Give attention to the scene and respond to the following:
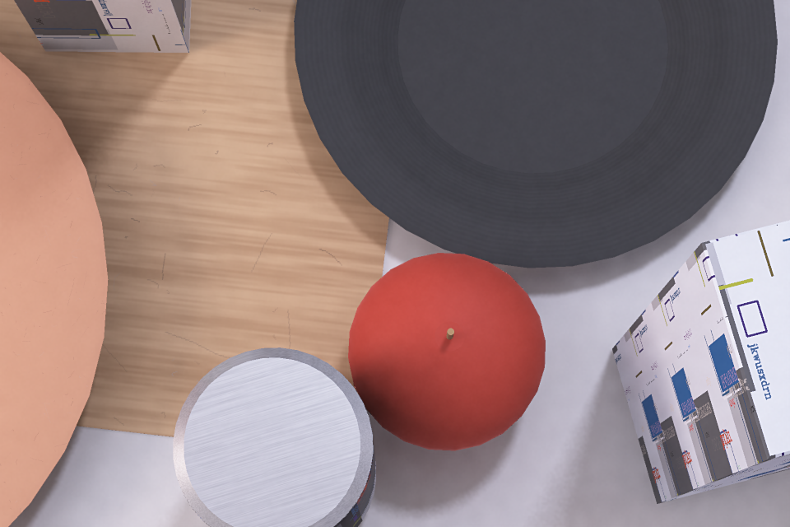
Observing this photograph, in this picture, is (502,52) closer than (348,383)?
No

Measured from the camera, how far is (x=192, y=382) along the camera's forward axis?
0.66 meters

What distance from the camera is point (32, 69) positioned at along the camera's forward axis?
0.69 m

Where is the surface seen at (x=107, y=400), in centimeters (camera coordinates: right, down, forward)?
(-11.6, 5.5, 66.0)

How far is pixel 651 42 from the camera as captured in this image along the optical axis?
2.258 ft

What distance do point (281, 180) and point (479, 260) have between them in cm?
10.4

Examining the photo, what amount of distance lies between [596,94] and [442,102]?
0.212 feet

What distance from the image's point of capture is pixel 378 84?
679 mm

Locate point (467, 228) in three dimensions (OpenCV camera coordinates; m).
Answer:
(0.029, -0.014, 0.660)

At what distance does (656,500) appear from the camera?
0.65 m

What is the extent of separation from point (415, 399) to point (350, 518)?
0.06 meters

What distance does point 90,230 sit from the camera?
652mm

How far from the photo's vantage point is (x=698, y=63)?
2.234ft

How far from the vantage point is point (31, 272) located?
659mm

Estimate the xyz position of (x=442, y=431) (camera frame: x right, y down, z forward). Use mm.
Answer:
(18, 62, 605)

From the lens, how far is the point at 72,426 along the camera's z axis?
2.082ft

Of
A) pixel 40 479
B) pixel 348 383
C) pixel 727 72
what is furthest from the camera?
pixel 727 72

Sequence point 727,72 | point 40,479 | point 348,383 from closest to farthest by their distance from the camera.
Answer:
point 348,383 → point 40,479 → point 727,72

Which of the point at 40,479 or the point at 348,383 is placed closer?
the point at 348,383

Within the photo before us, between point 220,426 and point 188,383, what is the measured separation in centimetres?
12.9

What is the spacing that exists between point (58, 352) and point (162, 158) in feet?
0.31

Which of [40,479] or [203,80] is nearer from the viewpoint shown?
[40,479]

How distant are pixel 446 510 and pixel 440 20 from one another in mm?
204
